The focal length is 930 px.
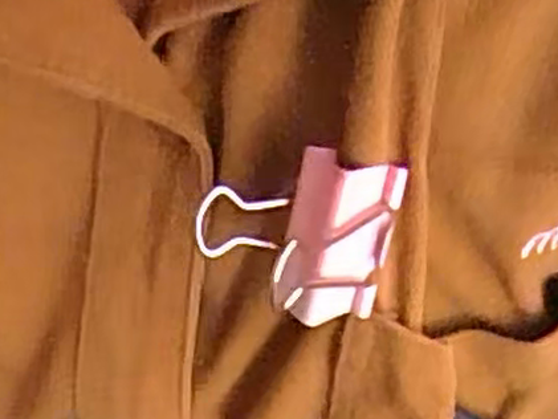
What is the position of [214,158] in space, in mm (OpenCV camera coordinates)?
(-14, -11, 200)

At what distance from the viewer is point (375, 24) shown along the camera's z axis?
15.9 centimetres

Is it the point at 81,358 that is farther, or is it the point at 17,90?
the point at 81,358

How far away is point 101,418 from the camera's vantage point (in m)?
0.243

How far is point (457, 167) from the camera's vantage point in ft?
0.578

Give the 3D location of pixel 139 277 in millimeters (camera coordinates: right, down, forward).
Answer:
(-33, 16, 225)

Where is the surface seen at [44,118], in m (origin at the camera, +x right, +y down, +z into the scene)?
(-0.052, -0.020, 0.216)

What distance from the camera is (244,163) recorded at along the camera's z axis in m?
0.193

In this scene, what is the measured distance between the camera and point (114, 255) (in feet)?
0.744

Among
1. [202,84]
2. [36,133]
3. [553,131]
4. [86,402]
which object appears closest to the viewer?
[553,131]

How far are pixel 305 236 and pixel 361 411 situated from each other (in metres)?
0.054

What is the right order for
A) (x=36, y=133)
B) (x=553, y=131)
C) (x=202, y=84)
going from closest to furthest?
1. (x=553, y=131)
2. (x=202, y=84)
3. (x=36, y=133)

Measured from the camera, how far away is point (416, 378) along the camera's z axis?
19.2 cm

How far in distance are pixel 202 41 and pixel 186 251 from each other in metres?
0.048

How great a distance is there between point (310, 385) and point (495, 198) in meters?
0.065

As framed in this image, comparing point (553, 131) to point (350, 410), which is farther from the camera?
point (350, 410)

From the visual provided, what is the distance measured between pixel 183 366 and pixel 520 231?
9.1 cm

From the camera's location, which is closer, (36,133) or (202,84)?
(202,84)

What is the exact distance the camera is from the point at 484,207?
0.588 ft

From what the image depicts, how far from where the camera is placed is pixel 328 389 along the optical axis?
0.213 m

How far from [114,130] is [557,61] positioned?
3.97 inches

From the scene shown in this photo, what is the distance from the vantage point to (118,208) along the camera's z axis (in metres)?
0.222

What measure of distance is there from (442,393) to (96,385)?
0.304 feet
